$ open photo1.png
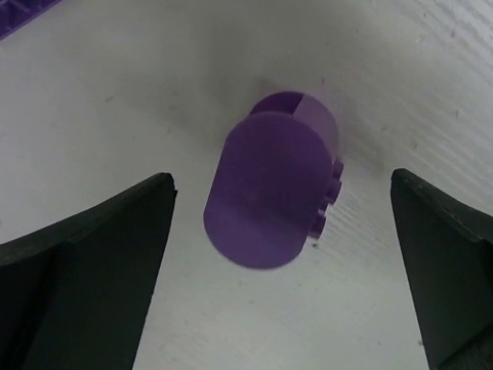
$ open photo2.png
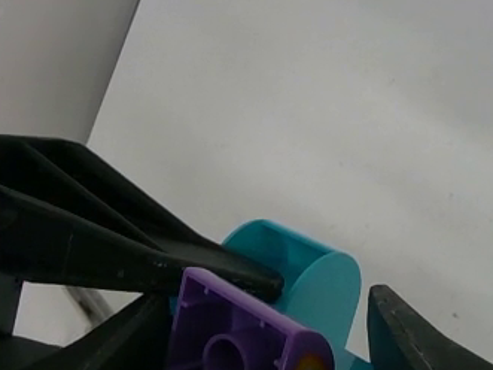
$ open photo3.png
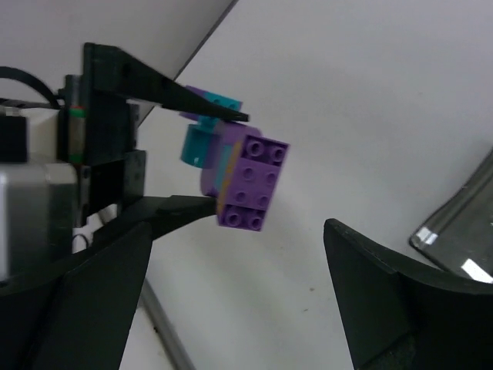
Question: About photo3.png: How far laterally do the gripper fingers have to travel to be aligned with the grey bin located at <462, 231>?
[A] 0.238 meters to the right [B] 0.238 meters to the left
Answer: A

